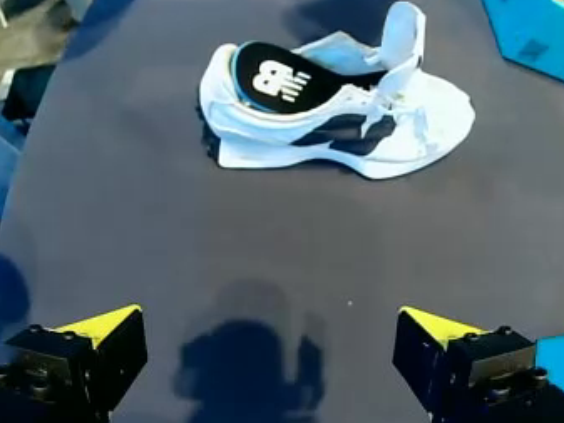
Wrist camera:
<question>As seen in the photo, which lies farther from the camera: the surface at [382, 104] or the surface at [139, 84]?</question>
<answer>the surface at [139, 84]</answer>
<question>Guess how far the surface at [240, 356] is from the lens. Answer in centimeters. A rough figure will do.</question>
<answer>31 centimeters</answer>
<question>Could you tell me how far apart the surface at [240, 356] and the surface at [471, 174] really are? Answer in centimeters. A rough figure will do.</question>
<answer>32 centimeters</answer>
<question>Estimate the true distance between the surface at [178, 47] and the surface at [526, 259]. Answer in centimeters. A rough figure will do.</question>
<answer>50 centimeters</answer>
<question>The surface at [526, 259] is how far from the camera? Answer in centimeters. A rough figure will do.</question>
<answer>35 centimeters</answer>
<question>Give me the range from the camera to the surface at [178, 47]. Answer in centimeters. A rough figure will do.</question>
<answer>39 centimeters</answer>
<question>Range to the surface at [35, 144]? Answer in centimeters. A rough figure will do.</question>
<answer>35 centimeters</answer>
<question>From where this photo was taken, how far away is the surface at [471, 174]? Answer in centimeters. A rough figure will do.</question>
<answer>37 centimeters</answer>
